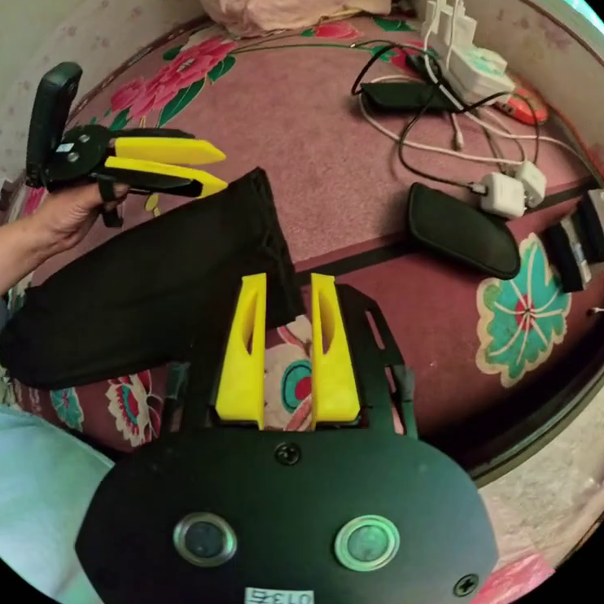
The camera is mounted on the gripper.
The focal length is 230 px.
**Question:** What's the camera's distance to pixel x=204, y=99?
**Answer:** 41.6cm

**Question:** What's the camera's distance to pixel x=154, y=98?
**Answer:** 49.9cm

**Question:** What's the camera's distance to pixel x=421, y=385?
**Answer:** 26.9cm

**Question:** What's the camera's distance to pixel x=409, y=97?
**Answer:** 26.2cm

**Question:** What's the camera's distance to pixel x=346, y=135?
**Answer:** 31.7cm

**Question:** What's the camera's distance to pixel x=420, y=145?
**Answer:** 28.8cm

